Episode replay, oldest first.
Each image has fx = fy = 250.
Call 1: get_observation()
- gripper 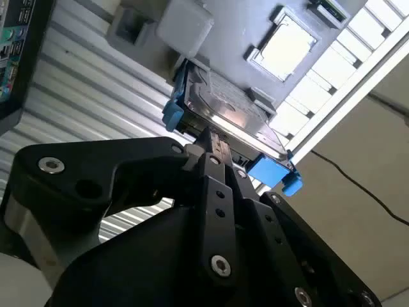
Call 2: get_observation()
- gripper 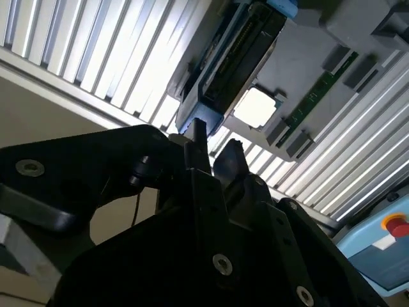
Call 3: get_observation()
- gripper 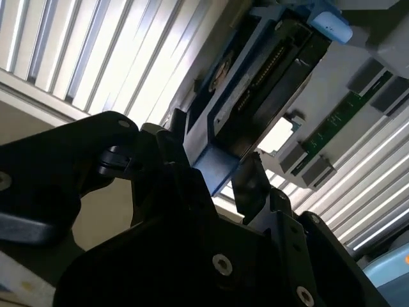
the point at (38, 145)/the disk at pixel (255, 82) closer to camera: the point at (38, 145)
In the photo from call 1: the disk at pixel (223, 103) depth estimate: 21 centimetres
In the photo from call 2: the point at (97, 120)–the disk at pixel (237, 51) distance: 26 centimetres
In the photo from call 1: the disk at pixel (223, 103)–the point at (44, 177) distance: 16 centimetres
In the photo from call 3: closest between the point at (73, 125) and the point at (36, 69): the point at (73, 125)
